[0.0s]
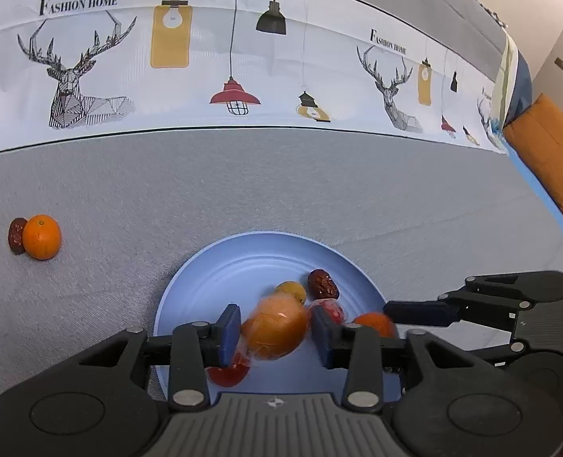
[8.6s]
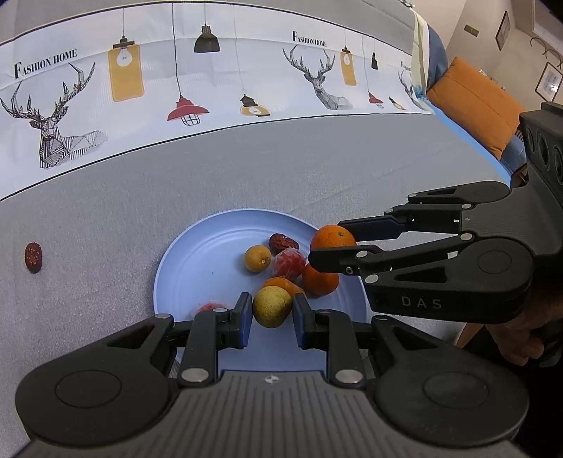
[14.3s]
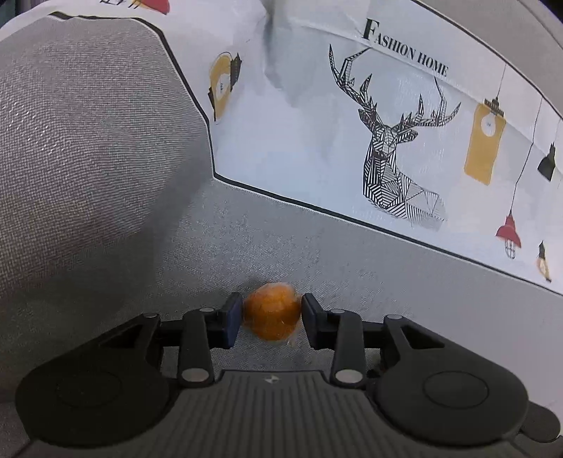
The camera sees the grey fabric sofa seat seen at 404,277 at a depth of 22.4 cm.
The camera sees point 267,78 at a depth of 27.6 cm.
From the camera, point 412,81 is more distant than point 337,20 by 3.3 cm.
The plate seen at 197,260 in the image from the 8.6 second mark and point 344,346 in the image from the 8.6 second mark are 20.1 cm apart.
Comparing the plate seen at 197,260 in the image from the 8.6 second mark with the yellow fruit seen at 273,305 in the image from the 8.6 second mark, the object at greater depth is the plate.
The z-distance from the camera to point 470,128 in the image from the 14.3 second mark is 26.1 cm.
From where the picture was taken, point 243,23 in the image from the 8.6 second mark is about 42.7 cm away.
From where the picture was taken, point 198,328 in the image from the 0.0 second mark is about 9.7 cm away.
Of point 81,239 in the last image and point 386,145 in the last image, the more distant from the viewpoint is point 386,145 in the last image.
